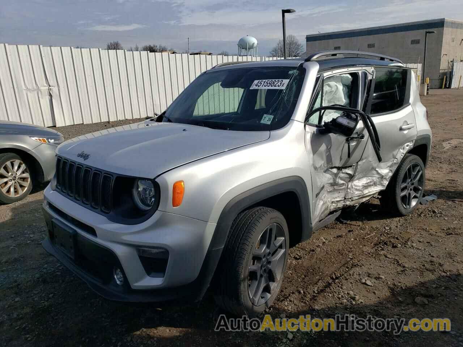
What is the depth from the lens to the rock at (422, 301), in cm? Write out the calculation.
Edge pixels: (414, 299), (428, 303)
Physical span across the line of sight ≈ 11.5 cm
Span in pixels = sqrt((428 - 414)^2 + (303 - 299)^2) = 15 px
Focal length ≈ 360 px
Depth = focal length * physical span / span in pixels = 360 * 11.5 / 15 = 276.0 cm
